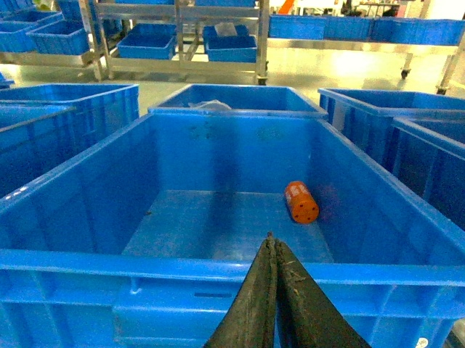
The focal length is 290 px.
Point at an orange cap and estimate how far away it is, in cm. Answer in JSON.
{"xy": [301, 202], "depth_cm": 47.7}
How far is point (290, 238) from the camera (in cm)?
45.8
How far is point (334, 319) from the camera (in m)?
0.07
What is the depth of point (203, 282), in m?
0.16
